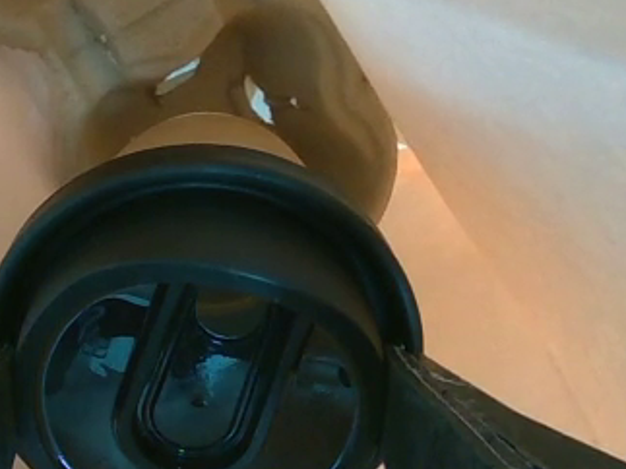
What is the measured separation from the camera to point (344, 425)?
138 mm

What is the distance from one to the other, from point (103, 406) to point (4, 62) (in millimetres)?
131

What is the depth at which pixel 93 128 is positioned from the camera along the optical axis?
0.225 meters

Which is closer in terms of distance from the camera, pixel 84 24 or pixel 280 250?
pixel 280 250

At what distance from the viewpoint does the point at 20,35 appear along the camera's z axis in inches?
8.34

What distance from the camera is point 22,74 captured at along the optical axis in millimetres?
221

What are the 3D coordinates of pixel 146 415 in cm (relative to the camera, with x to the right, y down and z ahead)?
(-3.0, 3.2, 13.4)

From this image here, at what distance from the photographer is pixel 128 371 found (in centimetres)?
12.9

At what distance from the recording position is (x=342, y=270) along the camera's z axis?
0.440 ft

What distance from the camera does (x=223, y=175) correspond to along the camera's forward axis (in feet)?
0.433

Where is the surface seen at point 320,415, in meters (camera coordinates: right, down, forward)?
(0.001, 0.032, 0.137)

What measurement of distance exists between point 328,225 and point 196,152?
0.027 meters

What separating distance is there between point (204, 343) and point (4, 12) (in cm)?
13.1

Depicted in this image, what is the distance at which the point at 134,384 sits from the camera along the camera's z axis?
0.423 feet

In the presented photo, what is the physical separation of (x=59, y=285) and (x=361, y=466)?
0.064 meters

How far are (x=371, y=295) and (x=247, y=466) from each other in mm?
39

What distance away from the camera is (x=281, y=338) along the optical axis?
0.130 meters

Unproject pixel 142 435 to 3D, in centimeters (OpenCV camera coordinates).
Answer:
(-3.1, 3.6, 13.4)

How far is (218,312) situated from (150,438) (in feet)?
0.090

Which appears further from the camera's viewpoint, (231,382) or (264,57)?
(264,57)
